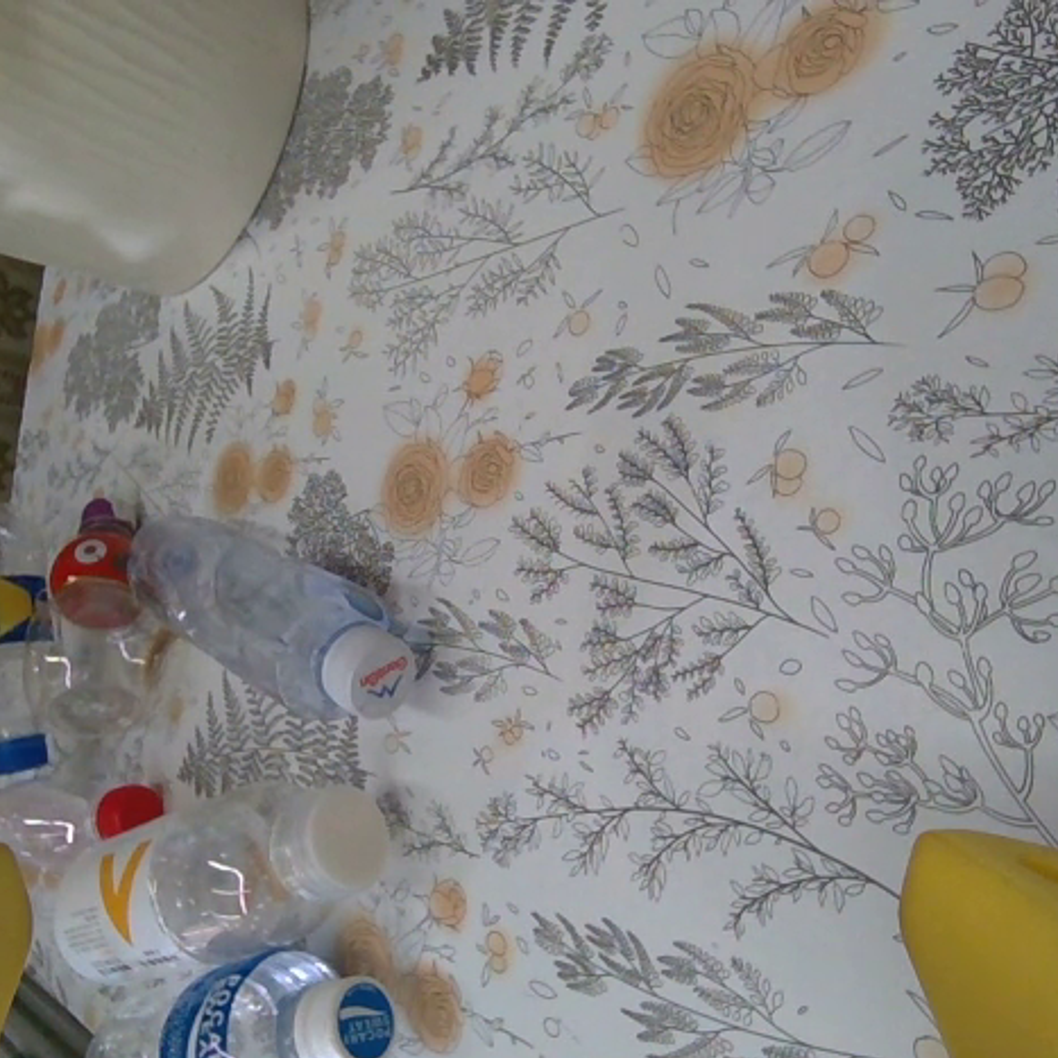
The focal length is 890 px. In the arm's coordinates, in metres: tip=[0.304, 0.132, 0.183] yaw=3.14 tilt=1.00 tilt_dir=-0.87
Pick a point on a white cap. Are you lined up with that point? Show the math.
White cap: at (370, 669)
Going straight down, the gripper lands at: (969, 812)
Gap right in the picture: about -0.178 m
Gap up in the picture: about 0.049 m
Picture right, in the arm's axes = (cos(yaw), sin(yaw)) = (cos(3.14), sin(3.14)) = (-1.000, 0.002)
Picture up, in the arm's axes = (-sin(yaw), cos(yaw)) = (-0.002, -1.000)
Move = gap right * picture right + gap up * picture up = -0.178 * (-1.000, 0.002) + 0.049 * (-0.002, -1.000) = (0.178, -0.049) m
Target = tip + move = (0.304, 0.132) + (0.178, -0.049) = (0.482, 0.083) m
Distance to move = sqrt(0.178^2 + (-0.049)^2) = 0.185 m
Lined up (within 0.02 m)? 0.185 >= 0.02, so no
